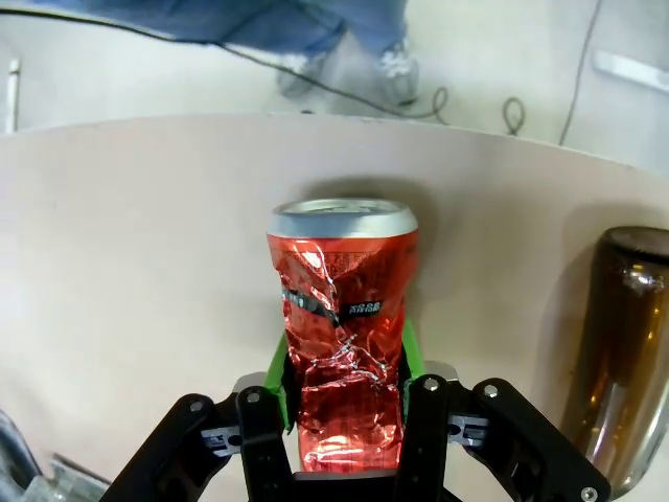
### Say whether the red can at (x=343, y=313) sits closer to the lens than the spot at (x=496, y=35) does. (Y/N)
Y

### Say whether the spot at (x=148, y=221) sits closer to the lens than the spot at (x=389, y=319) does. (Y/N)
N

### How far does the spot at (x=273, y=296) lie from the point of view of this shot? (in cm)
16.9cm

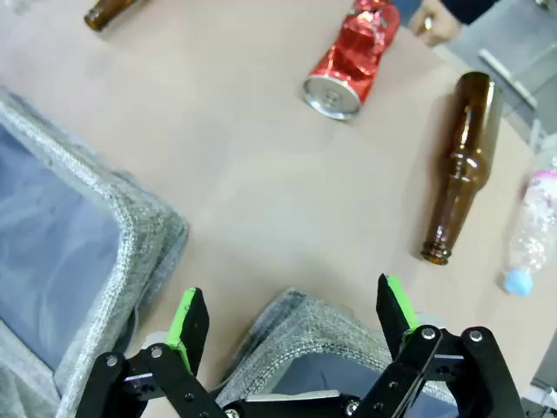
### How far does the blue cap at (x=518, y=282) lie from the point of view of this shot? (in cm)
25.0cm

